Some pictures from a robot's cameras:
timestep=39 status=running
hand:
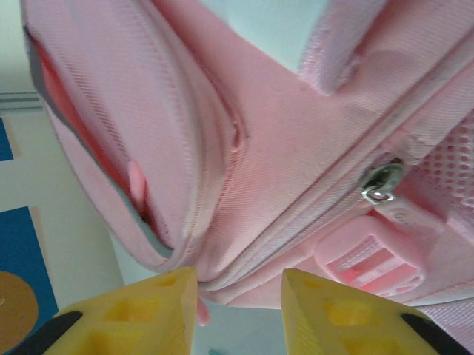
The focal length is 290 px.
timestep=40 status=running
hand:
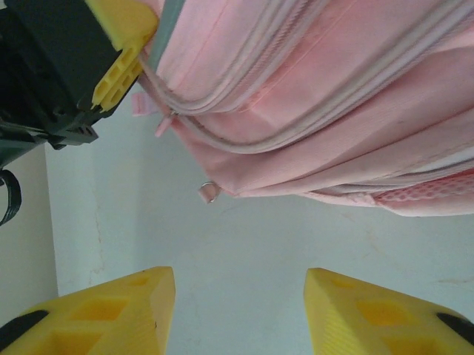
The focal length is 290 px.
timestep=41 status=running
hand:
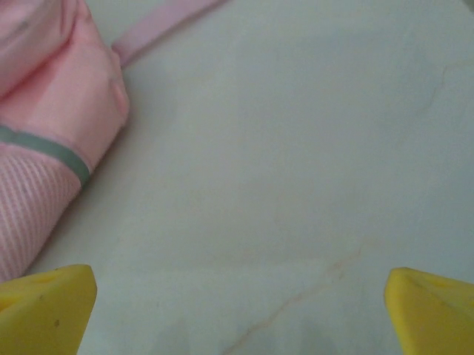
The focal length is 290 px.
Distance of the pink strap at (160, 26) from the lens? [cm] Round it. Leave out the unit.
29
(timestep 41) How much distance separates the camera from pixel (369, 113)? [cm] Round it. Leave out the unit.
23
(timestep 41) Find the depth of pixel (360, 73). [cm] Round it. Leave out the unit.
25
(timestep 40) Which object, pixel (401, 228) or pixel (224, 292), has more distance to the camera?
pixel (224, 292)
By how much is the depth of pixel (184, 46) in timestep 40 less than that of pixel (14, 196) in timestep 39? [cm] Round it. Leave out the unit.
50
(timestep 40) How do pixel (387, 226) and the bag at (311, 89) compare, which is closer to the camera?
bag at (311, 89)
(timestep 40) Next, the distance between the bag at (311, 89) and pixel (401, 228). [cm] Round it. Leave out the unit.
12
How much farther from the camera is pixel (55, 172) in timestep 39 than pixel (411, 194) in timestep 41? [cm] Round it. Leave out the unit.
49
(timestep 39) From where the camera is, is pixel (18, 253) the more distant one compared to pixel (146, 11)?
yes
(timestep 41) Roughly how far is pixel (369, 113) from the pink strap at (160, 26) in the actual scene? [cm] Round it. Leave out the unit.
22
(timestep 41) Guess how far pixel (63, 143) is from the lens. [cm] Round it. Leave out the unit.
17
